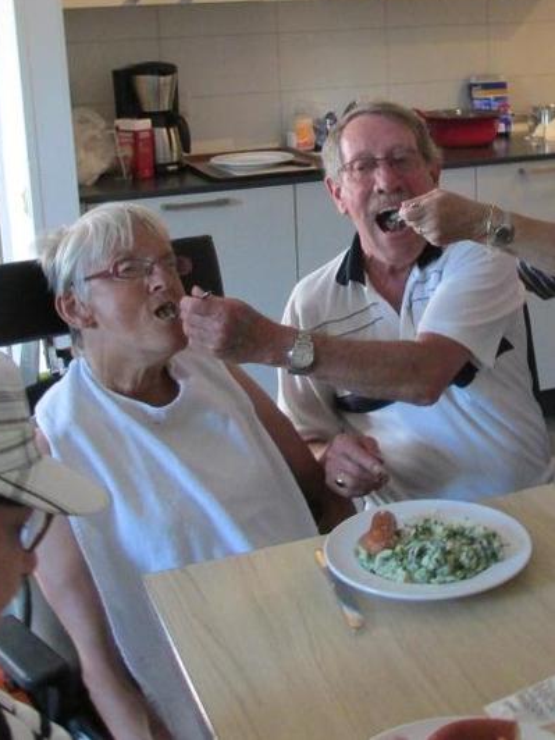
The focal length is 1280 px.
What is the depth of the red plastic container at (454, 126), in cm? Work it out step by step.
Opposite edges: (426, 125), (499, 125)
Actual size across the line of sight ≈ 25.7 cm
Size in pixels = 499 - 426 = 73 px
Depth = focal length * actual size / size in pixels = 1280 * 25.7 / 73 = 450.6 cm
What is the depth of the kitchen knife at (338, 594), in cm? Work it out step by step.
Opposite edges: (319, 548), (359, 629)
Actual size across the line of sight ≈ 11.0 cm
Size in pixels = sqrt((359 - 319)^2 + (629 - 548)^2) = 90 px
Depth = focal length * actual size / size in pixels = 1280 * 11.0 / 90 = 156.4 cm
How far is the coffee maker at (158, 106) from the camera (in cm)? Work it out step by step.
Opposite edges: (141, 61), (162, 171)
Actual size across the line of sight ≈ 36.1 cm
Size in pixels = sqrt((162 - 141)^2 + (171 - 61)^2) = 112 px
Depth = focal length * actual size / size in pixels = 1280 * 36.1 / 112 = 412.6 cm
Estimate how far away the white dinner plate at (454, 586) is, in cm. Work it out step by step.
Opposite edges: (322, 547), (533, 547)
Actual size across the line of sight ≈ 27.6 cm
Size in pixels = 533 - 322 = 211 px
Depth = focal length * actual size / size in pixels = 1280 * 27.6 / 211 = 167.4 cm
